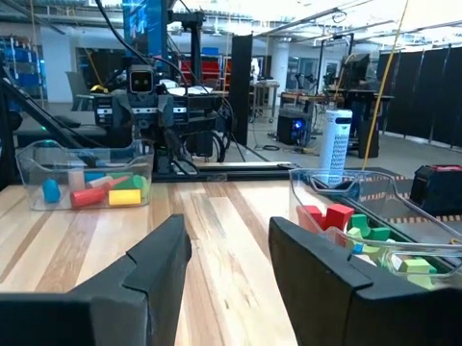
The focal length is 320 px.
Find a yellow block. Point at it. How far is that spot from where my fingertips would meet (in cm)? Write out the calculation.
Where the fingertips would meet: at (229, 228), depth ~ 10.9 cm
Yellow block: at (121, 197), depth ~ 61.7 cm
Forward = object depth - fingertip depth = 61.7 - 10.9 = 50.8 cm
Right of the fingertips ~ -16.2 cm
Down from the fingertips ~ 2.5 cm
Distance = sqrt(forward**2 + right**2 + down**2) = sqrt(50.8**2 + (-16.2)**2 + 2.5**2) = 53.4 cm
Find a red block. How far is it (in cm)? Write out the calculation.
Pixel: (305, 210)
Opposite edges: (298, 219), (323, 219)
Size in the image = 323 - 298 = 25 px
True size ~ 3.9 cm
Distance from the camera = focal length * true size / size in the image = 320 * 3.9 / 25 = 49.9 cm
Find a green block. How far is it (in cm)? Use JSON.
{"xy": [359, 221], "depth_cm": 52.2}
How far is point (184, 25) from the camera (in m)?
1.366
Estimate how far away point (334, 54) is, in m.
5.290
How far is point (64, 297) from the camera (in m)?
0.036
